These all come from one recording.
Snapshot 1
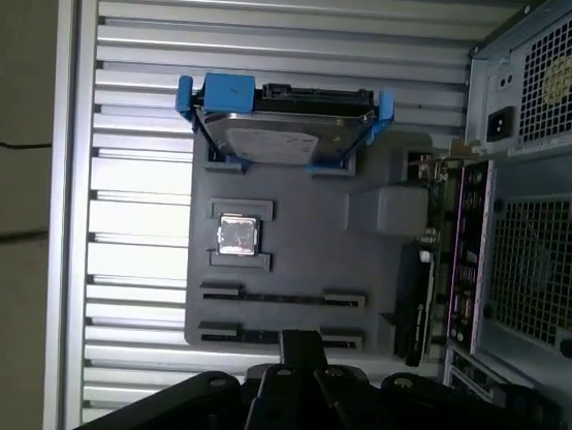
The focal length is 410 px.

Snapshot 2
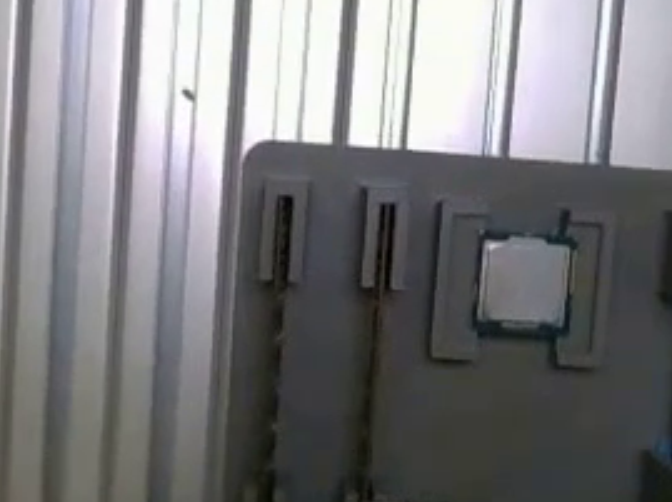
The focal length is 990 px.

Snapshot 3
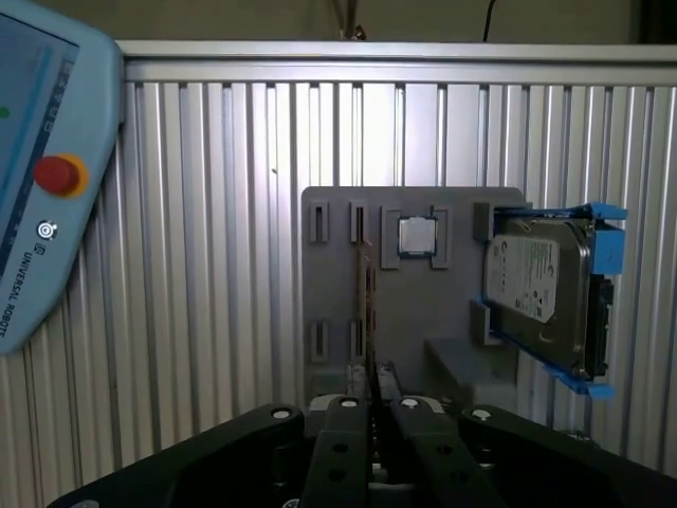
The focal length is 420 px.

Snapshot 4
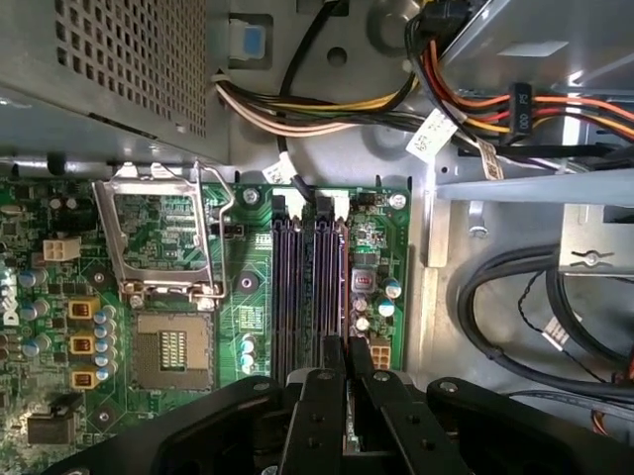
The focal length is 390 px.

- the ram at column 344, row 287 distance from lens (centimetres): 19
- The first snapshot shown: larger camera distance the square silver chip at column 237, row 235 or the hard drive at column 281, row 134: square silver chip
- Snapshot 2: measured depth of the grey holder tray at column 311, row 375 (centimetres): 37
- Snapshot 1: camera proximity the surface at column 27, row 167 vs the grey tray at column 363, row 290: grey tray at column 363, row 290
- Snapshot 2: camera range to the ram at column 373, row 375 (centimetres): 36
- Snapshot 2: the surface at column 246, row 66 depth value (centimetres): 37
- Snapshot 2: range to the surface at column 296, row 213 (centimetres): 34
